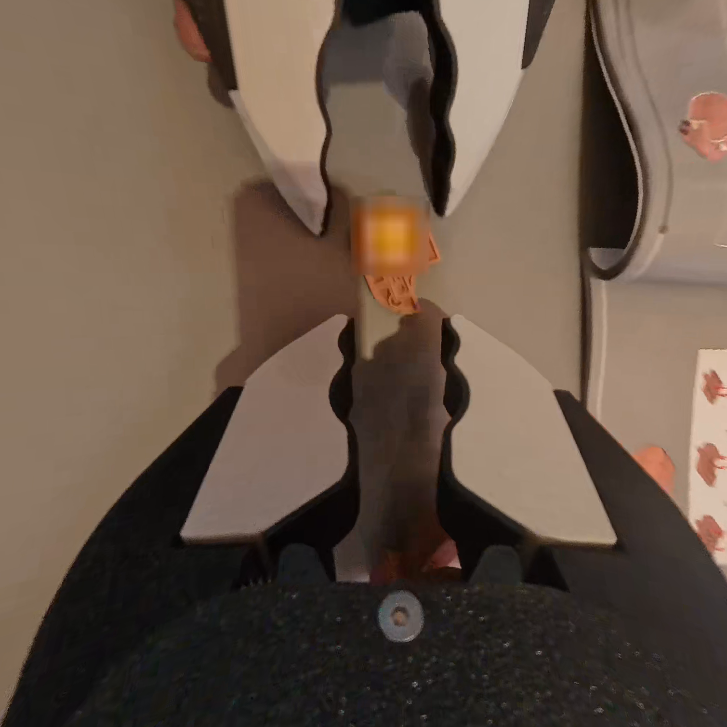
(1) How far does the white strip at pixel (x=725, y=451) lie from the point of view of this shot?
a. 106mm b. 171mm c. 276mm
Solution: b
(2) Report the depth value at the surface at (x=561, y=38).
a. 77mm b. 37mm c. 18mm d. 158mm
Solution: d
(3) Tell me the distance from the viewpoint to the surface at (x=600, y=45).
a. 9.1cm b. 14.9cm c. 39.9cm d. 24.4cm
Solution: b
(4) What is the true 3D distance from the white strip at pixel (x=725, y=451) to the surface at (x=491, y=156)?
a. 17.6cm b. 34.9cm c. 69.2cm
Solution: a
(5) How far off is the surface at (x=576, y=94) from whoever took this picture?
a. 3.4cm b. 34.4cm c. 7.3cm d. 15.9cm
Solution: d
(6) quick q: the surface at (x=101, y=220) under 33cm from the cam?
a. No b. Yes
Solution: b
